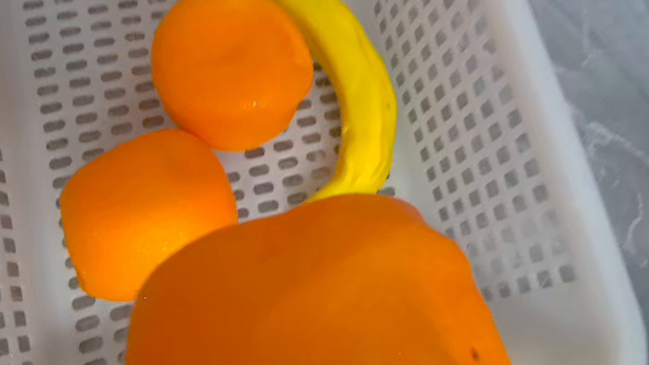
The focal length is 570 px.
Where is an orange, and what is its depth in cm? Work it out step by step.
Position in the image: (231, 60)
Endpoints: (162, 20), (295, 107)
Apparent size = √((295 - 162)² + (107 - 20)²) = 159 px
Physical size ≈ 7.1 cm
Distance from the camera = focal length · physical size / apparent size = 570 · 7.1 / 159 = 25.5 cm
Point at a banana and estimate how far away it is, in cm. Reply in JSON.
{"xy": [337, 39], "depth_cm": 29.7}
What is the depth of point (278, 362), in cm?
6.5
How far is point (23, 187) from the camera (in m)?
0.270
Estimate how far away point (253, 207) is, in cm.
29.8
